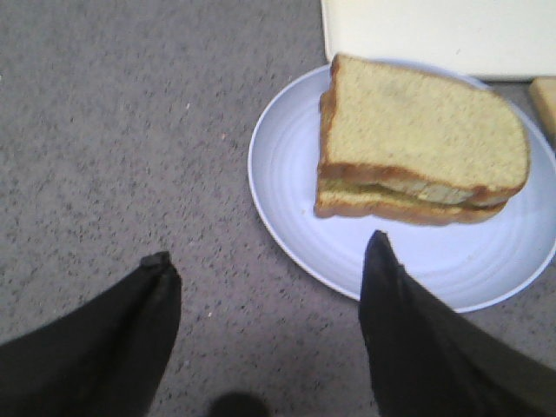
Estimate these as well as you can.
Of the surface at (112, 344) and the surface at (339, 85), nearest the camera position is the surface at (112, 344).
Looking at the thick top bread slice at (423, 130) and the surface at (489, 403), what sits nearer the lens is the surface at (489, 403).
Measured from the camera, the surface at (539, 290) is 29 cm away.
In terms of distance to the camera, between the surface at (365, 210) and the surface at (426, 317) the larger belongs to the surface at (365, 210).
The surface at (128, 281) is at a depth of 9 cm.
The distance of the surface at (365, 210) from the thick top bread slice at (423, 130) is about 7 cm.
